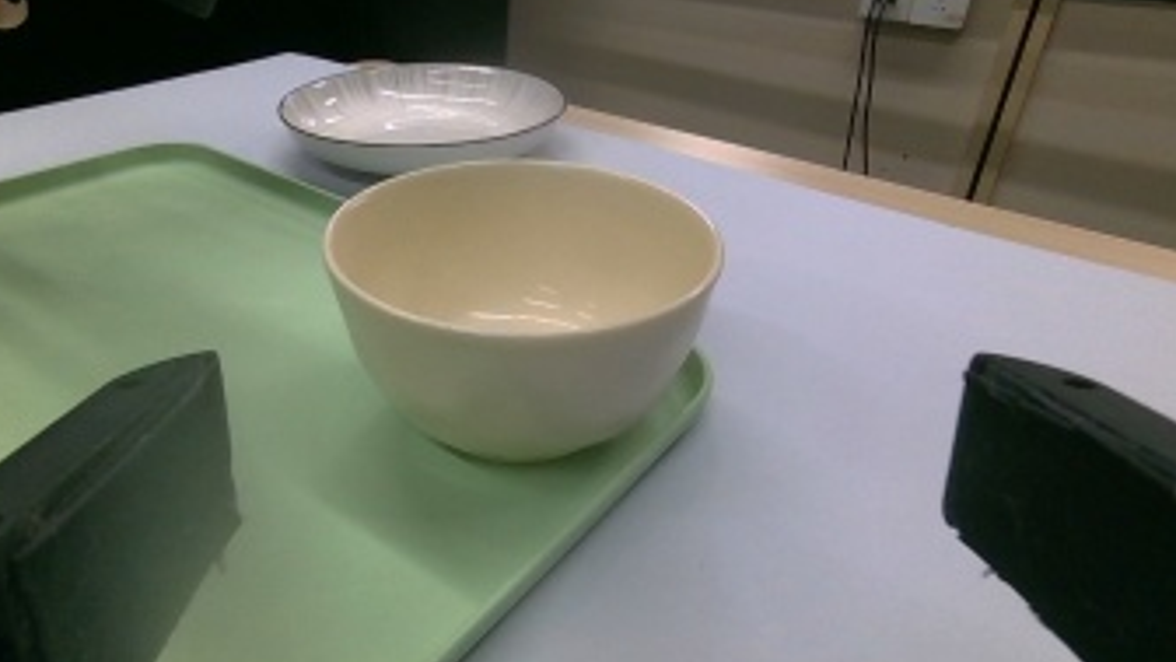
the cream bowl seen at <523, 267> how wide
approximately 10.1cm
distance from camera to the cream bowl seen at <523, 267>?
approximately 29.3cm
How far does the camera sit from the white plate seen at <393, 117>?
approximately 53.1cm
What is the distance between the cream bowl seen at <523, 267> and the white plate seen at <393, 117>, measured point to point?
approximately 28.3cm
